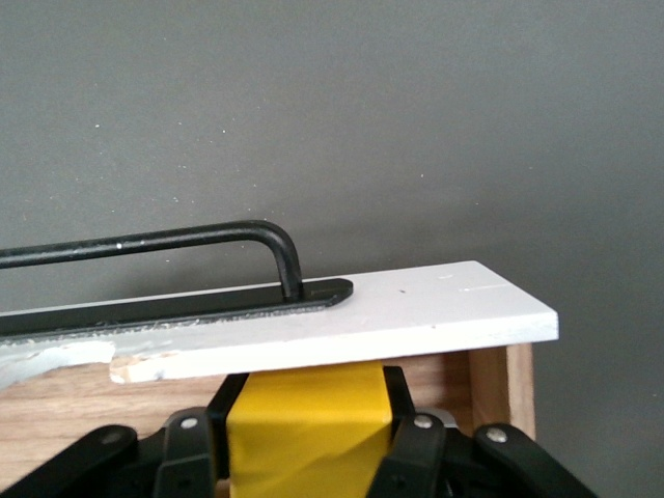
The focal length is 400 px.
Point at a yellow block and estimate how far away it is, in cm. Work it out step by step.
Position in the image: (307, 427)
Edges: (227, 430), (389, 430)
Apparent size = 389 − 227 = 162 px
True size ≈ 4.6 cm
Distance = focal length × true size ÷ apparent size = 400 × 4.6 ÷ 162 = 11.4 cm
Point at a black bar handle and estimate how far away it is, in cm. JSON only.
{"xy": [256, 230], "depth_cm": 14.9}
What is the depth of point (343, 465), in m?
0.114
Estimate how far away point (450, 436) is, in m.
0.114
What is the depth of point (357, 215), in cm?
30.1
